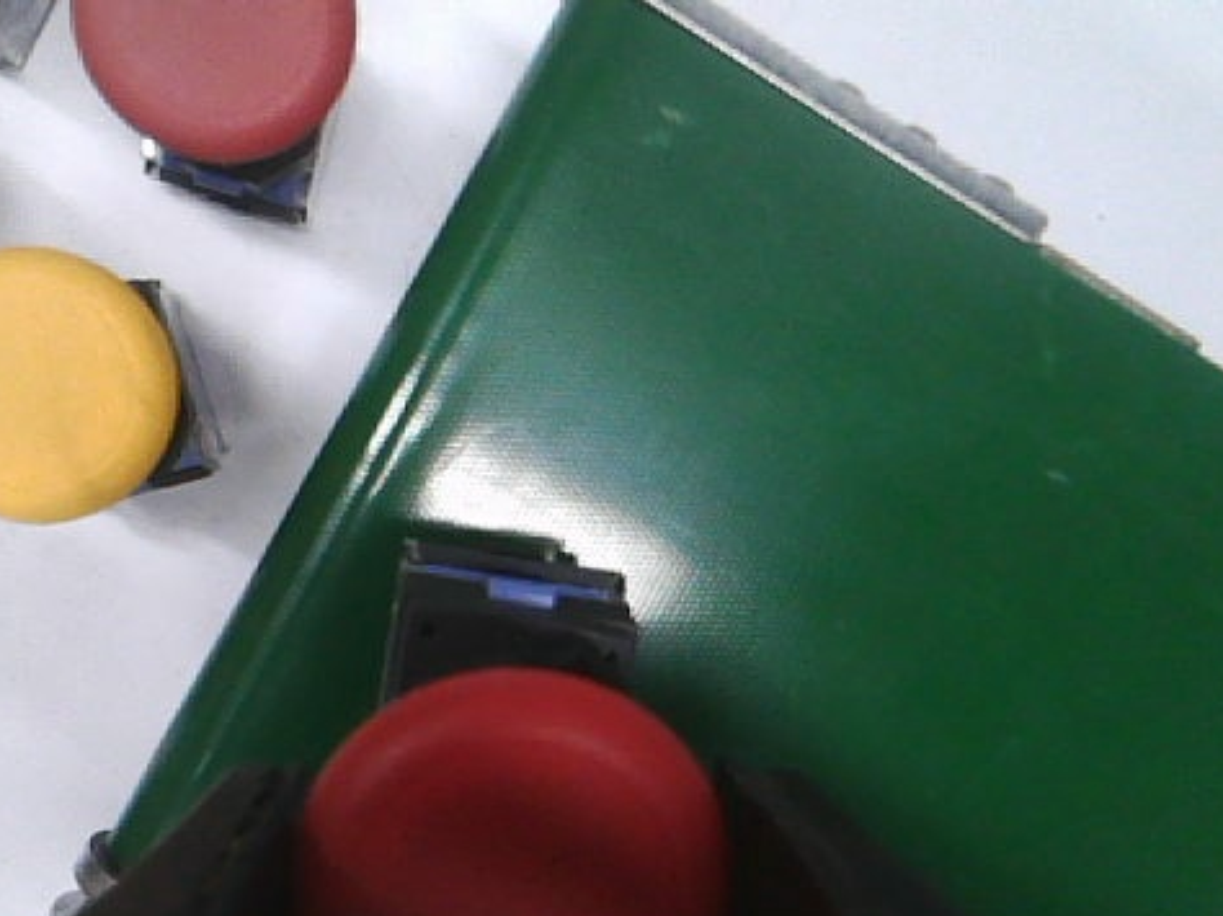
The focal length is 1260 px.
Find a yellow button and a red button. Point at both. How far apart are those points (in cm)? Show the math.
Yellow button: at (32, 359), depth ≈ 17.6 cm
Red button: at (228, 78), depth ≈ 17.5 cm
Offset in the image plane ≈ 4.7 cm
Depth offset = 17.6 - 17.5 = 0.1 cm
Straight-line distance = sqrt(offset in the image plane^2 + depth offset^2) = sqrt(4.7^2 + 0.1^2) = 4.7 cm
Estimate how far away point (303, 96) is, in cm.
17.6
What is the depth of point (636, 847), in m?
0.114
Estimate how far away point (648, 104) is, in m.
0.186
